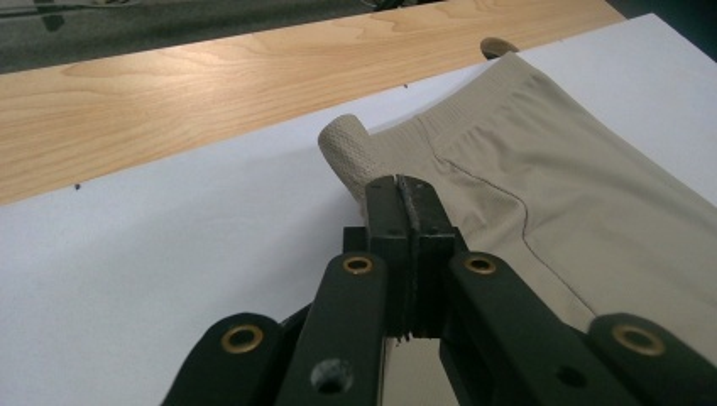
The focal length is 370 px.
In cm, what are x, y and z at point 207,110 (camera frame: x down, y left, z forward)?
(-6.0, 9.8, 23.6)

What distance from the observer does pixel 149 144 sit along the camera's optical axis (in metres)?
0.214

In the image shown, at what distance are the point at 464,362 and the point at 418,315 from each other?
0.016m

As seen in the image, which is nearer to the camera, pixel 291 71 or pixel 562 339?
pixel 562 339

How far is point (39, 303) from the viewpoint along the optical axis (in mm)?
144

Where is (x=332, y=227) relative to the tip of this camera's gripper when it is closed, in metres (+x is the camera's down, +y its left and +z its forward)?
(0.011, 0.024, 0.081)

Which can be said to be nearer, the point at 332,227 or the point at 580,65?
the point at 332,227

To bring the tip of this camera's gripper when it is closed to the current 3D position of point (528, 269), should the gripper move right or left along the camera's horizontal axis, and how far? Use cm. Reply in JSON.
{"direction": "right", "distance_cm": 8.8}

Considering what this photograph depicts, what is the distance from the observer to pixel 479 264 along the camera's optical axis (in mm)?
78

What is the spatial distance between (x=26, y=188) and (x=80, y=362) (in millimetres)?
105

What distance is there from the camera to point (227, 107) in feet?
0.792

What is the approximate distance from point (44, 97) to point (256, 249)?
0.162 metres

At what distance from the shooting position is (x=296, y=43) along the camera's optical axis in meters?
0.289

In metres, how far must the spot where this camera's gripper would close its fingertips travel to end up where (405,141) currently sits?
0.134

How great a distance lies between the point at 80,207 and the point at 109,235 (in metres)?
0.021

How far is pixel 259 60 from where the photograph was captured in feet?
0.885

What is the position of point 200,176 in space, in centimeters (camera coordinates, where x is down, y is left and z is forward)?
(-1.4, 8.2, 18.9)

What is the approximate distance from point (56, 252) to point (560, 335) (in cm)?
18.8

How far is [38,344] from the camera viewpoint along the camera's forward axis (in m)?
0.137

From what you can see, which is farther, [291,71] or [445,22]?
[445,22]

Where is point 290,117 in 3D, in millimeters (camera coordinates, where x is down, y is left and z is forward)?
(-58, 47, 250)

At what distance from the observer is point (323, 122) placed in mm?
227

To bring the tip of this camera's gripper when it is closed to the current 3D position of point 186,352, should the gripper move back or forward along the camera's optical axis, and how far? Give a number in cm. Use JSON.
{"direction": "forward", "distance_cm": 3.6}

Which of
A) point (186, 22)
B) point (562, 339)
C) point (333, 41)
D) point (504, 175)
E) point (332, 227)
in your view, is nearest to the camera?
point (562, 339)

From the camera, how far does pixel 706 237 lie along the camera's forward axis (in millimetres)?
260

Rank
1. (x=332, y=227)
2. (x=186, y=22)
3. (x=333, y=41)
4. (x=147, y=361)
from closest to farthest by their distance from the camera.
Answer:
1. (x=147, y=361)
2. (x=332, y=227)
3. (x=333, y=41)
4. (x=186, y=22)

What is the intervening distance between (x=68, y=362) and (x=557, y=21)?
513 mm
